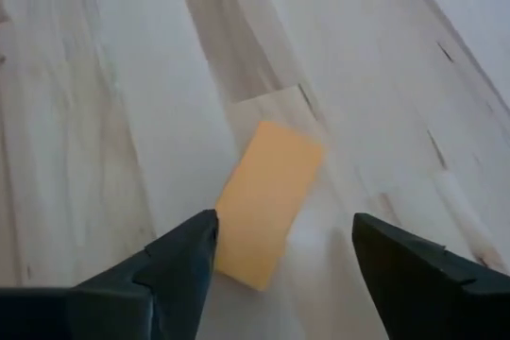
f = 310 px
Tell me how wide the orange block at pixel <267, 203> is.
3.1cm.
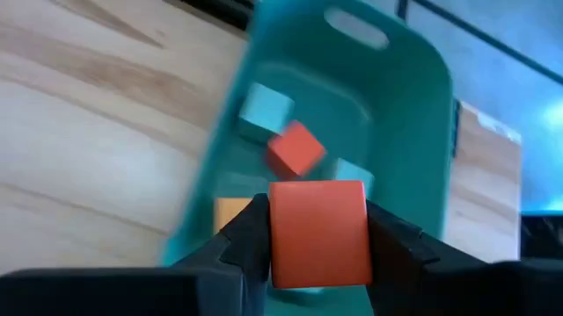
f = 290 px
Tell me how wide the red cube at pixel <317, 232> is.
2.9cm.
